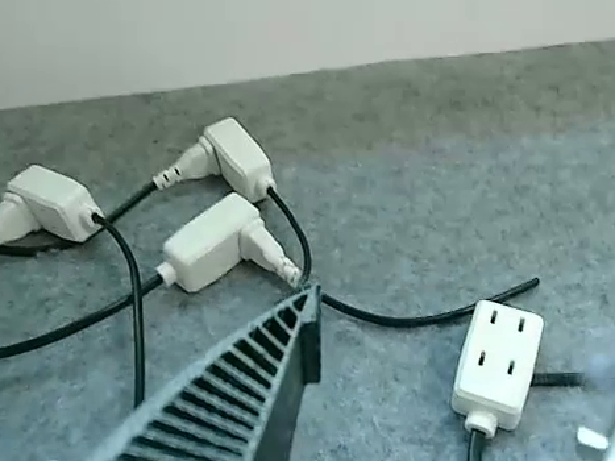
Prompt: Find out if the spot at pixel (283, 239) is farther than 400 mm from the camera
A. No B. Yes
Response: A. No

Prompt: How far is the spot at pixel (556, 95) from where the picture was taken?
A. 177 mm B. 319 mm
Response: B. 319 mm

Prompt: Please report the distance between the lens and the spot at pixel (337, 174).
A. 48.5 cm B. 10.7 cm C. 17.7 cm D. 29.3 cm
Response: D. 29.3 cm

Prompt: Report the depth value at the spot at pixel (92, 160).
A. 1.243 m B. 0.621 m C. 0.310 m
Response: C. 0.310 m

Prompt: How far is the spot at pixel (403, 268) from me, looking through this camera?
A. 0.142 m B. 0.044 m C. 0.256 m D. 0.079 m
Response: C. 0.256 m

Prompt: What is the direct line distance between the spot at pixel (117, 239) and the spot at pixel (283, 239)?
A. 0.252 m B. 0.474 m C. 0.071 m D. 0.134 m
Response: C. 0.071 m

